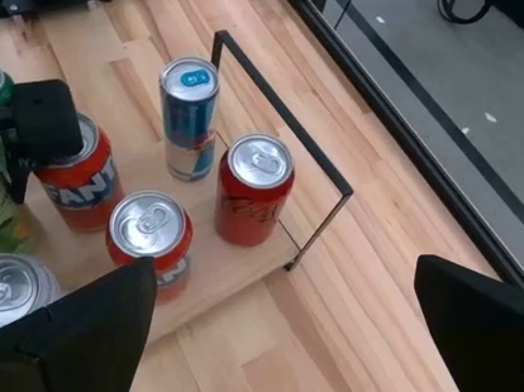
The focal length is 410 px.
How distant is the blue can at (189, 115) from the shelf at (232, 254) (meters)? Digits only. 0.151
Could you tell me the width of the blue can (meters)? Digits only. 0.046
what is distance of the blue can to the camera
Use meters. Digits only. 0.366
